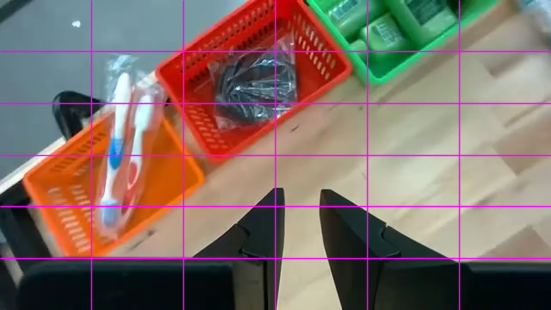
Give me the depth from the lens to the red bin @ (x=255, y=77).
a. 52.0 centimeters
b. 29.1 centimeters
b

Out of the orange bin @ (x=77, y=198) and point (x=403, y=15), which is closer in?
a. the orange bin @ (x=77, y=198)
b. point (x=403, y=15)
b

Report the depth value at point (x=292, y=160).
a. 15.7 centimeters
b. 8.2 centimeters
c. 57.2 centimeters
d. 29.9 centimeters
d

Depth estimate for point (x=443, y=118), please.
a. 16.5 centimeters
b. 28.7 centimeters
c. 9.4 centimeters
b

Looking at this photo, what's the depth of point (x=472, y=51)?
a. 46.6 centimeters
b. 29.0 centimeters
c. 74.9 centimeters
b

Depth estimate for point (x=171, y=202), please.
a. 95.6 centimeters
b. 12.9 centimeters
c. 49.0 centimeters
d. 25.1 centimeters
d

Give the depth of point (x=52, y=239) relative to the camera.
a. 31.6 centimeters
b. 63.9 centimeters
a

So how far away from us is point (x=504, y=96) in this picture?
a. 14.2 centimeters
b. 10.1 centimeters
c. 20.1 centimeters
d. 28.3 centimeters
d

